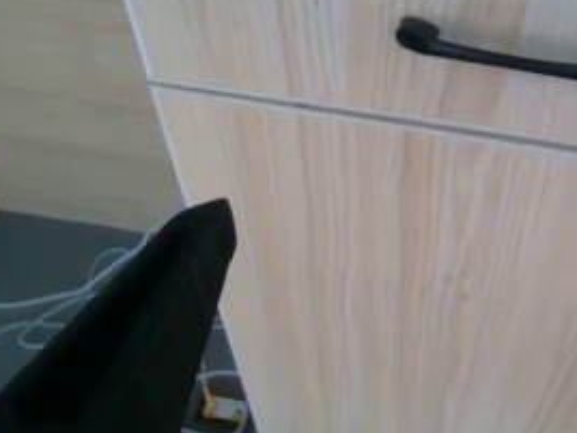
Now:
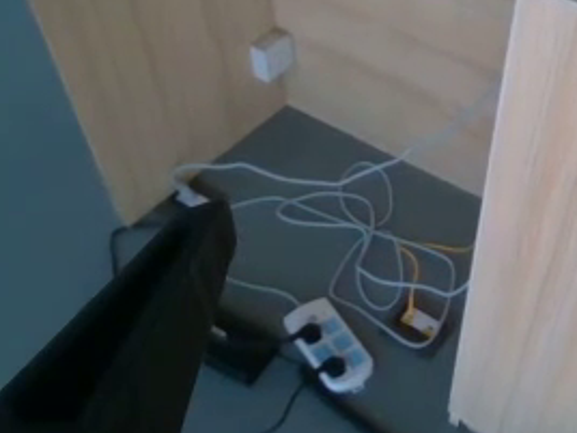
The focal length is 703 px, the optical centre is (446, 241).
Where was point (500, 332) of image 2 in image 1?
[298, 423]
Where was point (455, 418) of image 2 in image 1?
out of view
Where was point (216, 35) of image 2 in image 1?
out of view
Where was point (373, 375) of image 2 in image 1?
out of view
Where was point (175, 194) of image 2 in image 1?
out of view
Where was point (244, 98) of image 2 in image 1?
out of view
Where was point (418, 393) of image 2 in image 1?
out of view
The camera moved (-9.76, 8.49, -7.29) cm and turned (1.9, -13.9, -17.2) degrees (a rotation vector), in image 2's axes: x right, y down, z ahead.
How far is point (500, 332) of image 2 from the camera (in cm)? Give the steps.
In image 1: (298, 423)
Lens distortion: small
Without the rotation = (298, 423) rotated by (-1.9, 13.9, 17.2) degrees = (418, 416)
Disparity in y = 416 - 332 = 84 px
Pixels from centre = 416 - 241 = 175 px
Depth = (focal length · move down - pixels from centre · move ahead) / disparity = (703 · 8.49 - 175 · (-7.29)) / 84 = (5968.47 - (-1275.75)) / 84 = 7244.22 / 84 = 86.2 cm
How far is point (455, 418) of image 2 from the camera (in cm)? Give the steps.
In image 1: out of view, so can't triangulate
Depth ≈ 105.7 cm
